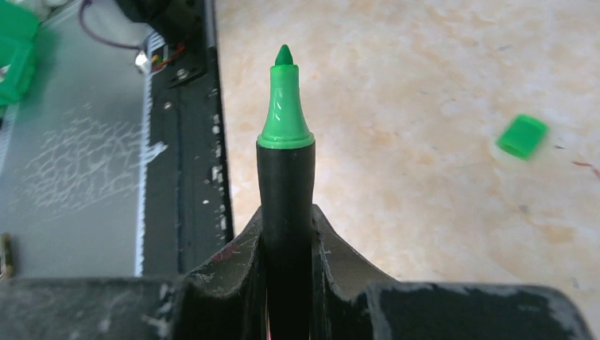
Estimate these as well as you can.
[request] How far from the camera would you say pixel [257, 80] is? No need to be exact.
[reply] 0.44m
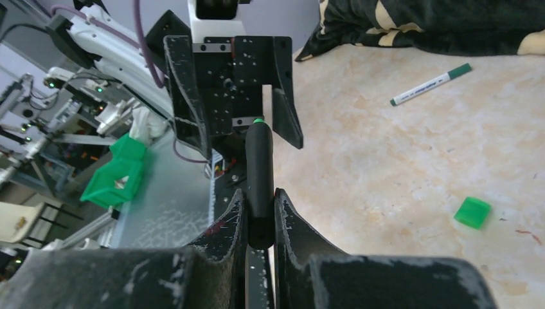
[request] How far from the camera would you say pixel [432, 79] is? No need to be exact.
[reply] 0.45m
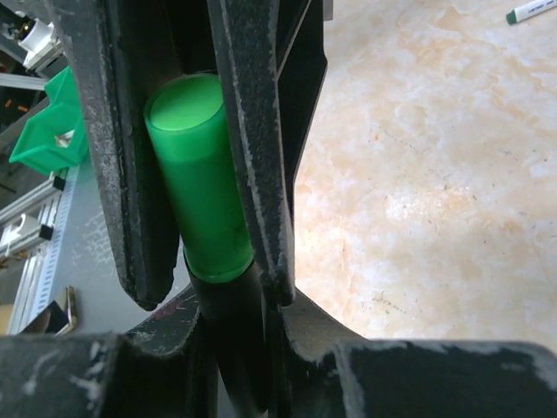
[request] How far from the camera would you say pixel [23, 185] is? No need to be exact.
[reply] 3.09m
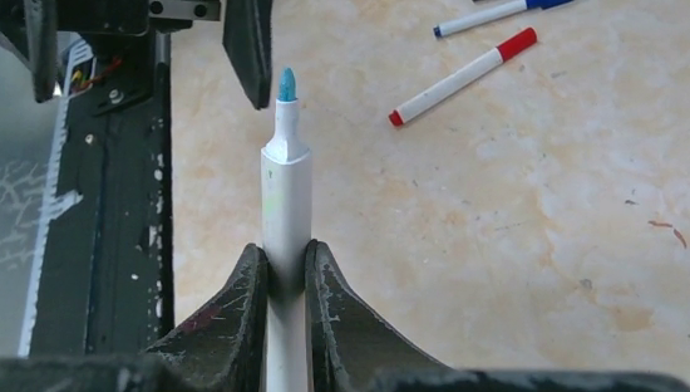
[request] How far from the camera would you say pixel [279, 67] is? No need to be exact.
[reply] 0.48m
